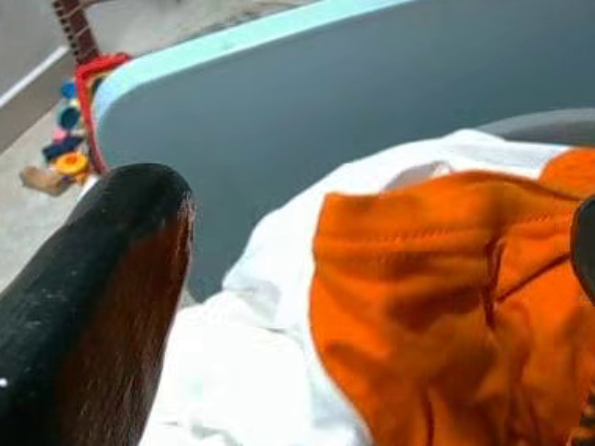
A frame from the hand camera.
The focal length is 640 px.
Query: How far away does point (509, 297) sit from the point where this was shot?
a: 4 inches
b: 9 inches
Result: b
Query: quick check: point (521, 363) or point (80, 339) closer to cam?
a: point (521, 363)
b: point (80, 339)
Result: b
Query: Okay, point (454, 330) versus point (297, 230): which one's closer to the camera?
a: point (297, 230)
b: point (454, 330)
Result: b
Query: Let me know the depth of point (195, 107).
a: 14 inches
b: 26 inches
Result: a
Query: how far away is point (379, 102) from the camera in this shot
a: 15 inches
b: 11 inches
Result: a
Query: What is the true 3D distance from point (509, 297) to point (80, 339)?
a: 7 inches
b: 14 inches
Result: a
